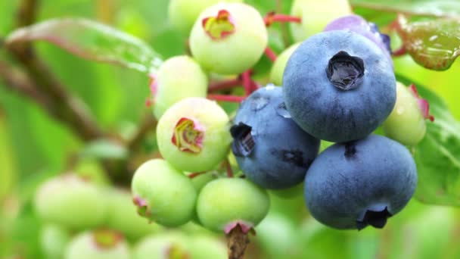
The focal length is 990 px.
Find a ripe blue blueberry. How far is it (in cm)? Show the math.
Location: (339, 86)
Endpoints: (286, 65), (392, 106)
Size in the image = √((392 − 286)² + (106 − 65)²) = 114 px
Real size ≈ 1.5 cm
Distance = focal length × real size / size in the image = 990 × 1.5 / 114 = 13.0 cm
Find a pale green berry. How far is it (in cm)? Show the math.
Location: (194, 135)
Endpoints: (168, 161), (220, 107)
Size in the image = √((220 − 168)² + (161 − 107)²) = 75 px
Real size ≈ 1.1 cm
Distance = focal length × real size / size in the image = 990 × 1.1 / 75 = 14.5 cm
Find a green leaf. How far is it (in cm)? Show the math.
Location: (91, 42)
Endpoints: (12, 32), (160, 59)
Size in the image = √((160 − 12)² + (59 − 32)²) = 150 px
Real size ≈ 2.8 cm
Distance = focal length × real size / size in the image = 990 × 2.8 / 150 = 18.5 cm
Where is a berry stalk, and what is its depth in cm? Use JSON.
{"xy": [280, 19], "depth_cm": 16.2}
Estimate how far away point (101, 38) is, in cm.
18.1
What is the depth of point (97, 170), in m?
0.24
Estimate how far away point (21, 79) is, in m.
0.24
